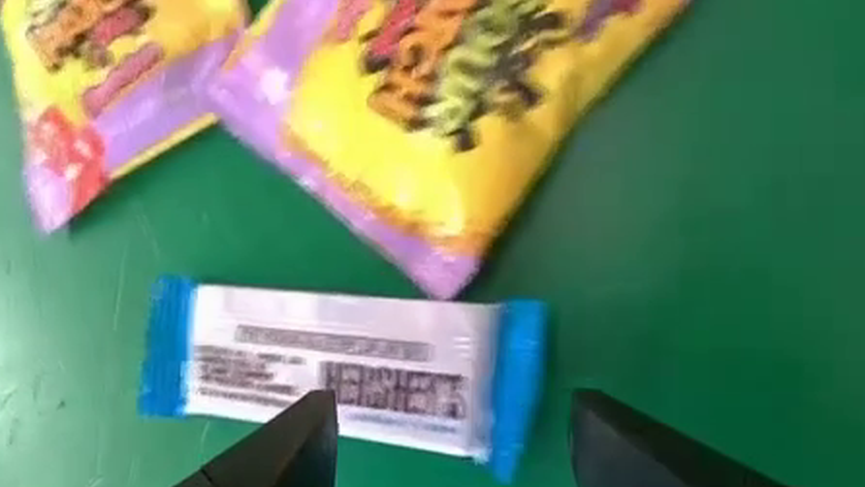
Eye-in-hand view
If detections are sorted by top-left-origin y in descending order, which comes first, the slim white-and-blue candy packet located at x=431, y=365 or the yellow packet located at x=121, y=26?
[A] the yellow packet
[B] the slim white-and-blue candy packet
B
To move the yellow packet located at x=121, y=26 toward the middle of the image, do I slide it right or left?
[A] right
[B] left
A
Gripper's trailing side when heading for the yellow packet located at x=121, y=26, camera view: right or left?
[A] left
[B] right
B
